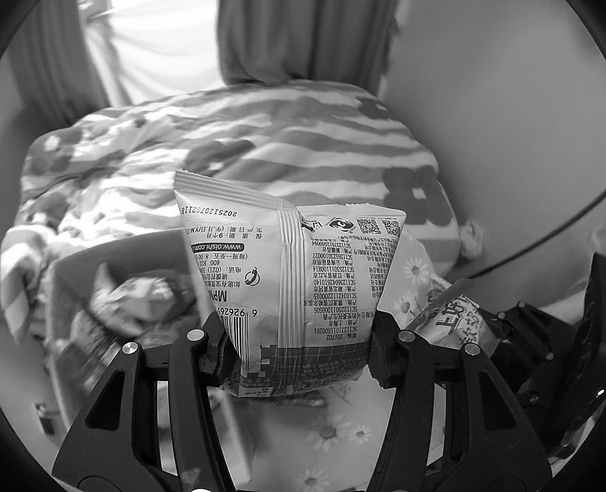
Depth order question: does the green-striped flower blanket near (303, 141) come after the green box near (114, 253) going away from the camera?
yep
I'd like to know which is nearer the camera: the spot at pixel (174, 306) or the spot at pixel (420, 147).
spot at pixel (174, 306)
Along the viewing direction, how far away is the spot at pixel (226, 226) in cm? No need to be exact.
9
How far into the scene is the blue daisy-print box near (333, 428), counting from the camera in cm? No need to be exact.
24
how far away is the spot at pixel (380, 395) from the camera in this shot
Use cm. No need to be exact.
29
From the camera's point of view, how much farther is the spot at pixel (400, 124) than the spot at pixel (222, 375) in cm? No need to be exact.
81
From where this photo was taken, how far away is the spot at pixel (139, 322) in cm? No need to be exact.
22
